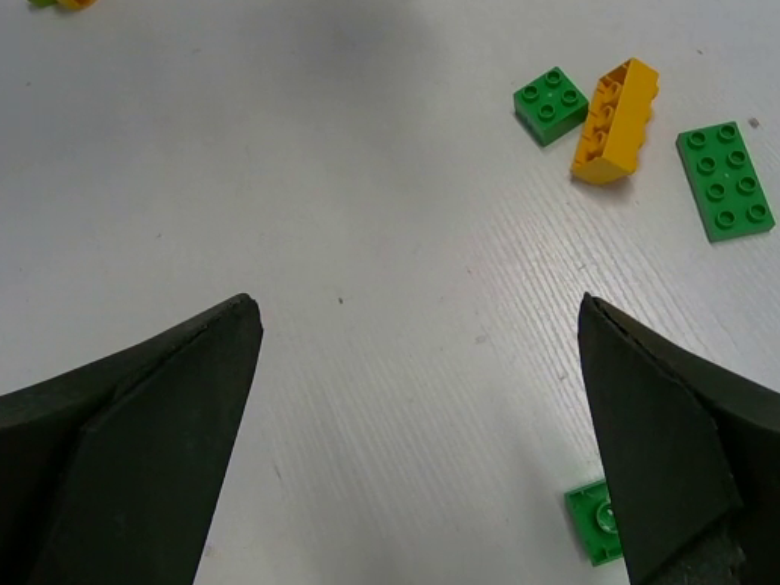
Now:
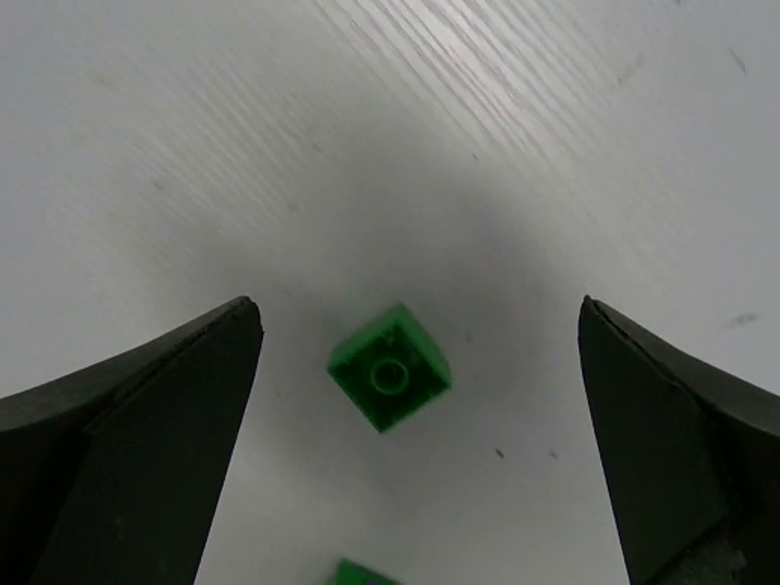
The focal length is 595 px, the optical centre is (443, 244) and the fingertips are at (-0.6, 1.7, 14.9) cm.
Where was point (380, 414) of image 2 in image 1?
[599, 552]
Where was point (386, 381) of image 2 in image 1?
[605, 520]
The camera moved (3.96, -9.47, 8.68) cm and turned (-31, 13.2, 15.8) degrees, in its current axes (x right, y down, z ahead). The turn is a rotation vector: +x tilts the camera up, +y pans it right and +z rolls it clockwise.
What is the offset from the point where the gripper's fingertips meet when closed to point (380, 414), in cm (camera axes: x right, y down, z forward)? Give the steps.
Match in image 1: (599, 552)
Lens distortion: small
Corrected for the turn = (599, 552) rotated by (31, -13.2, -15.8) degrees = (475, 176)
Shift in y = 176 - 414 = -238 px
Pixels from centre = 176 - 244 = -68 px
Depth = (focal length * move down - pixels from centre * move ahead) / shift = (595 * (-9.47) - (-68) * 8.68) / (-238) = (-5634.65 - (-590.24)) / (-238) = -5044.41 / (-238) = 21.2 cm
Right of the camera = (x - centre x) * depth / focal length = (380 - 443) * 21.2 / 595 = -2.2 cm
Down from the camera = (y - centre y) * depth / focal length = (414 - 244) * 21.2 / 595 = 6.1 cm
Offset = (right, down, depth) - fingertips = (-2.2, 6.1, 21.2) - (-0.6, 1.7, 14.9) = (-1.6, 4.4, 6.3) cm
Would closing now pinch that exact spot? no
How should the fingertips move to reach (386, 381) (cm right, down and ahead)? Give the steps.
Match in image 1: (605, 520)
Lens distortion: small
Corrected for the turn = (605, 520) rotated by (31, -13.2, -15.8) degrees = (475, 149)
Shift in y = 149 - 381 = -232 px
Pixels from centre = 149 - 244 = -95 px
Depth = (focal length * move down - pixels from centre * move ahead) / shift = (595 * (-9.47) - (-95) * 8.68) / (-232) = (-5634.65 - (-824.6)) / (-232) = -4810.05 / (-232) = 20.7 cm
Right of the camera = (x - centre x) * depth / focal length = (386 - 443) * 20.7 / 595 = -2.0 cm
Down from the camera = (y - centre y) * depth / focal length = (381 - 244) * 20.7 / 595 = 4.8 cm
Offset = (right, down, depth) - fingertips = (-2.0, 4.8, 20.7) - (-0.6, 1.7, 14.9) = (-1.4, 3.1, 5.8) cm
Would closing now pinch that exact spot? no
